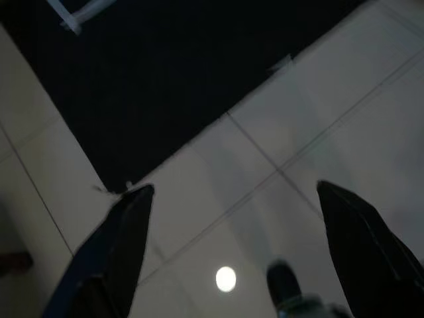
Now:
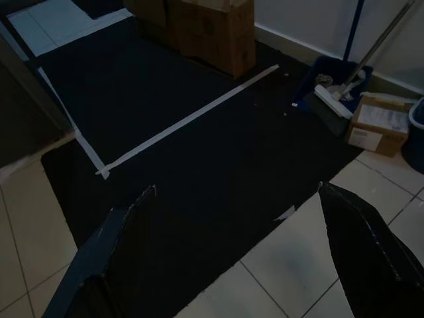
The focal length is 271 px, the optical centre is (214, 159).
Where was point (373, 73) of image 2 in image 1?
out of view
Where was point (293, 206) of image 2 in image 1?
[288, 54]
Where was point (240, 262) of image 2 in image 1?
[229, 115]
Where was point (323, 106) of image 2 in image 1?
out of view
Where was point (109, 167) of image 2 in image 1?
[78, 17]
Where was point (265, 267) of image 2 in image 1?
[253, 118]
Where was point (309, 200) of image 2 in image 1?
[308, 48]
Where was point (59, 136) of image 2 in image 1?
out of view
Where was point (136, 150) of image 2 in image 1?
out of view
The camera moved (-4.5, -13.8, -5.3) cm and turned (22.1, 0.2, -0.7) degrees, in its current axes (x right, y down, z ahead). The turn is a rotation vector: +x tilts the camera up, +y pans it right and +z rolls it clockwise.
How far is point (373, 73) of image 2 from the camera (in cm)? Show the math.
Match in image 1: out of view, so can't triangulate
Depth ≈ 111.0 cm
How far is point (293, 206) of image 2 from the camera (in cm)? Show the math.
Match in image 1: (288, 54)
Lens distortion: small
With the camera's turn undone = (288, 54) rotated by (-22.1, -0.2, 0.7) degrees = (283, 164)
Parallax in y = 164 - 206 = -42 px
Pixels from centre = 164 - 159 = 5 px
Depth = (focal length × move down - pixels from centre × move ahead) / parallax = (271 × (-13.8) - 5 × (-5.3)) / (-42) = (-3739.8 - (-26.5)) / (-42) = -3713.3 / (-42) = 88.4 cm
